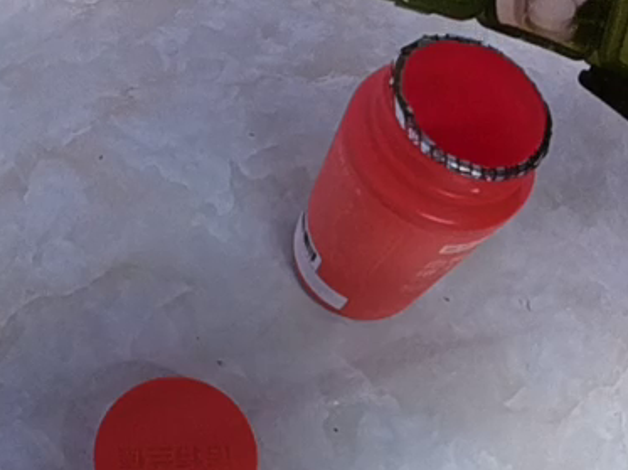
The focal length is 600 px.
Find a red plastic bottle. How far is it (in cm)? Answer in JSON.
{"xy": [445, 133], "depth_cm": 12.8}
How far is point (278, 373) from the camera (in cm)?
20.7
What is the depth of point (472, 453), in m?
0.21
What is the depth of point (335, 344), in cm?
21.5
